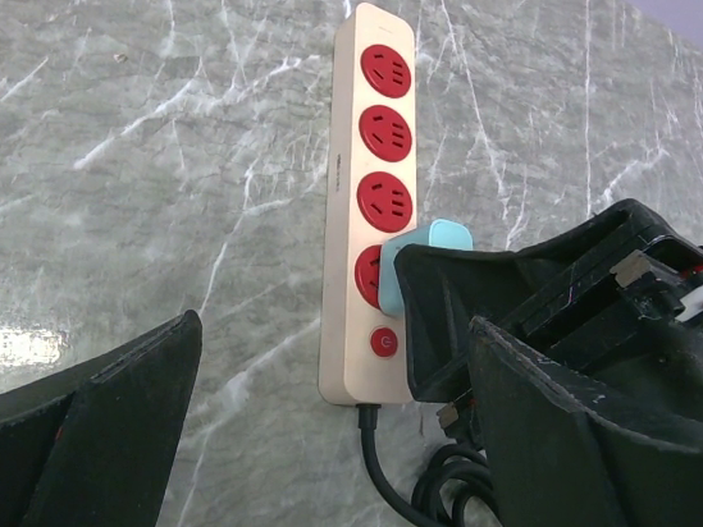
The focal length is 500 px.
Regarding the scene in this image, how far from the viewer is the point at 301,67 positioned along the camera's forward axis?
318mm

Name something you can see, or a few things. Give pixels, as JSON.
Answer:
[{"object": "black cord", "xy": [387, 491]}, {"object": "teal plug", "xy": [393, 274]}]

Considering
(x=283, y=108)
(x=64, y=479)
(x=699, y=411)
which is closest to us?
(x=64, y=479)

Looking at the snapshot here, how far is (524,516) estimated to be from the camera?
99 mm

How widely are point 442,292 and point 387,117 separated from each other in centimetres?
14.1

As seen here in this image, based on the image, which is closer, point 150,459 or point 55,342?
point 150,459

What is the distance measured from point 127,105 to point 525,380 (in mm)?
240

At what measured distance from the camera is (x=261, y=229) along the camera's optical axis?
0.28 metres

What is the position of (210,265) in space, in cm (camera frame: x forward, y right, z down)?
(25.6, -7.2, 0.1)

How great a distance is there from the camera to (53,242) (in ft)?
0.73

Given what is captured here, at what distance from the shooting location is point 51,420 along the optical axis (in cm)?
7.7

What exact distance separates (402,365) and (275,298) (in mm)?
76

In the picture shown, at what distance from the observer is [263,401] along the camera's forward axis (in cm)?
25.1

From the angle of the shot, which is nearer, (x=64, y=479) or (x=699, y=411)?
(x=64, y=479)

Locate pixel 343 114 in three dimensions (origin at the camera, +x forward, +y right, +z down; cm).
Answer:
(30.2, -0.5, -9.0)

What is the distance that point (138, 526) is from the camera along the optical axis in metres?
0.11

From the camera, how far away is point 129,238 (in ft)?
0.79
